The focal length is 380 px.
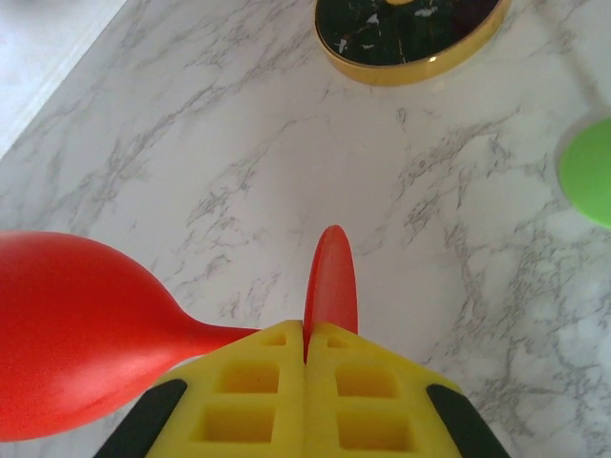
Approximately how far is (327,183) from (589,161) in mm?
168

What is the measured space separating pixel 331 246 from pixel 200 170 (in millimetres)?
270

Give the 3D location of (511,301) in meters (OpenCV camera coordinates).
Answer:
(0.123, 0.044, 0.220)

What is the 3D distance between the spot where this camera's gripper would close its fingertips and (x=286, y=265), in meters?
0.191

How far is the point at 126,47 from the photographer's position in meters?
0.459

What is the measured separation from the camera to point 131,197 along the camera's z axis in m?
0.376

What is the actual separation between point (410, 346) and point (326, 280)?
0.161 metres

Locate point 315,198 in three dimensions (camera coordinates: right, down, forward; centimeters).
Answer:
(0.9, -2.2, 29.2)

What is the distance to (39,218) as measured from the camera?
429mm

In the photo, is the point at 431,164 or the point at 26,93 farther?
the point at 26,93

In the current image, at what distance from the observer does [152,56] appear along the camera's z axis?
1.417 feet

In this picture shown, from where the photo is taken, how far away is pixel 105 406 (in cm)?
12.3

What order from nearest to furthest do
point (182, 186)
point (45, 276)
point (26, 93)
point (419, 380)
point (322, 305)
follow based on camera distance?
1. point (419, 380)
2. point (322, 305)
3. point (45, 276)
4. point (182, 186)
5. point (26, 93)

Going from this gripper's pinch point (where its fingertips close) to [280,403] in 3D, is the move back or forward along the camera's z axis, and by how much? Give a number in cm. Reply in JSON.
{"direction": "back", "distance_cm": 3.7}

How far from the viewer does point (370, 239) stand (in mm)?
265

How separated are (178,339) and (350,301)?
6.0 cm

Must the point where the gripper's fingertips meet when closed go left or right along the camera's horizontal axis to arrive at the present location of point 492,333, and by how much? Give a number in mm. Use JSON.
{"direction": "right", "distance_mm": 110}

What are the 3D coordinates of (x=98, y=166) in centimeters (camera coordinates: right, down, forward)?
(-22.8, -6.8, 41.2)

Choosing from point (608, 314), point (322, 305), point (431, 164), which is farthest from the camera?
point (431, 164)

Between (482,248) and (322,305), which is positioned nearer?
(322,305)

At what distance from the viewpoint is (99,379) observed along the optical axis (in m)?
0.118

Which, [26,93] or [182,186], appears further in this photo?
[26,93]

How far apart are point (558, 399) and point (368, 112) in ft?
0.739

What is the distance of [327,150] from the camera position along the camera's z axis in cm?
30.1

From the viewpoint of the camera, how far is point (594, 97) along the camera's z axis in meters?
0.234

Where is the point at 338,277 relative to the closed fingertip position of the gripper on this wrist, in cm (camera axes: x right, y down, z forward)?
(0.9, -1.5, 1.8)

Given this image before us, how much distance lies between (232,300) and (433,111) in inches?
8.27
